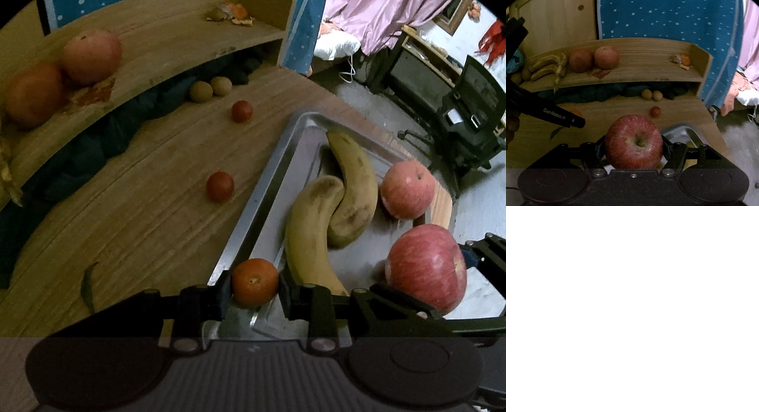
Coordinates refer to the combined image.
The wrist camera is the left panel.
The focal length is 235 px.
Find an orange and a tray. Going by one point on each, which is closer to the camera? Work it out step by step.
Orange: at (256, 282), depth ≈ 13.8 cm
Tray: at (268, 177), depth ≈ 21.2 cm
Depths: 13.8 < 21.2
Answer: orange
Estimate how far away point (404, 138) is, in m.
1.457
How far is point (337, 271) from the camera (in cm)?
19.9
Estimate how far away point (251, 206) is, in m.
0.198
